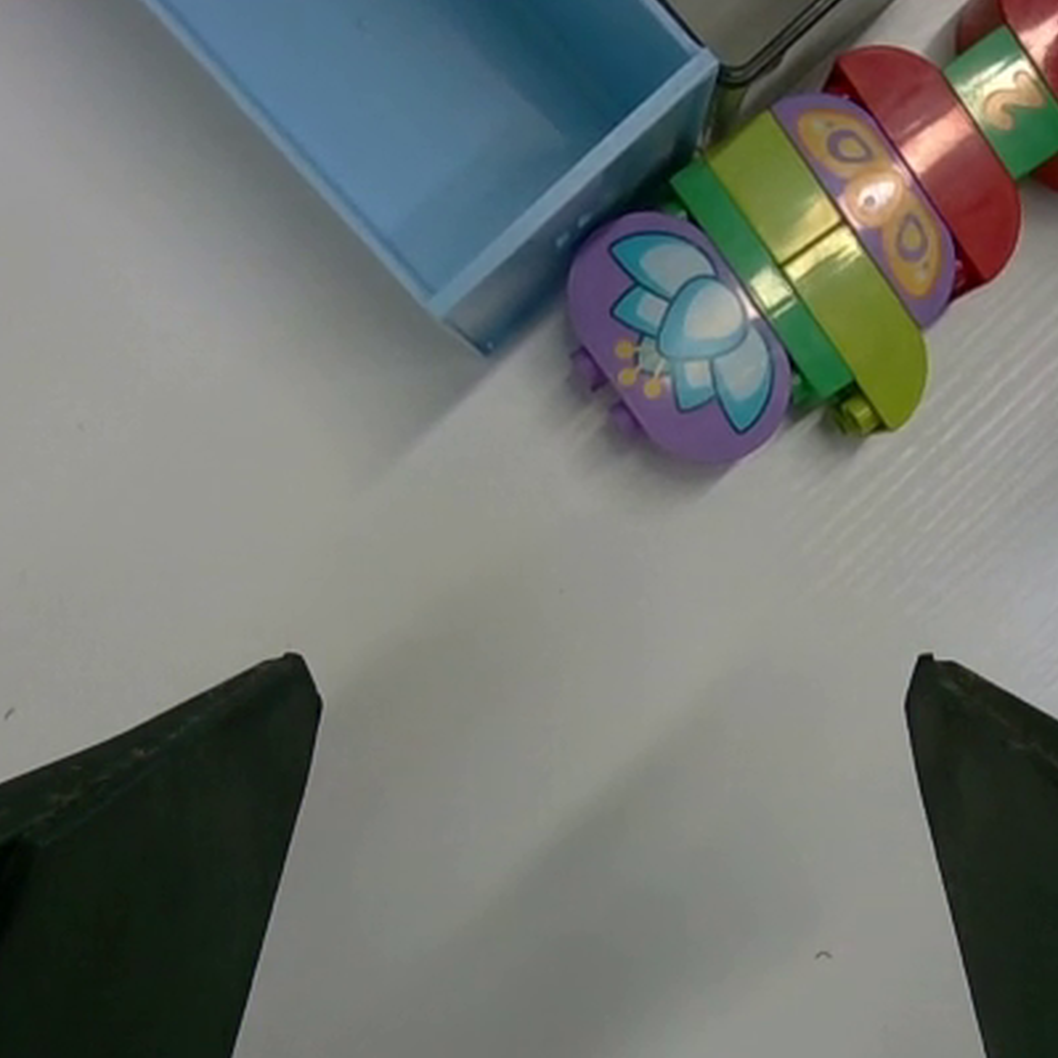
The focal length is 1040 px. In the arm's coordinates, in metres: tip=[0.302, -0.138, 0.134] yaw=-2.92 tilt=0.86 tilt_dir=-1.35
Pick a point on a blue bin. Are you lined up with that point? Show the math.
Blue bin: at (475, 83)
Where the gripper would land if it went straight down: (626, 618)
Offset right in the image ~ -0.037 m
Offset up in the image ~ 0.137 m
Image right, in the arm's axes = (cos(yaw), sin(yaw)) = (cos(-2.92), sin(-2.92)) = (-0.976, -0.220)
Image up, in the arm's axes = (-sin(yaw), cos(yaw)) = (0.220, -0.976)
Move = offset right * image right + offset up * image up = -0.037 * (-0.976, -0.220) + 0.137 * (0.220, -0.976) = (0.066, -0.126) m
Goal = tip + move = (0.302, -0.138) + (0.066, -0.126) = (0.368, -0.264) m
Length of the move = sqrt(0.066**2 + (-0.126)**2) = 0.142 m
Lined up (within 0.02 m)? 0.142 >= 0.02, so no
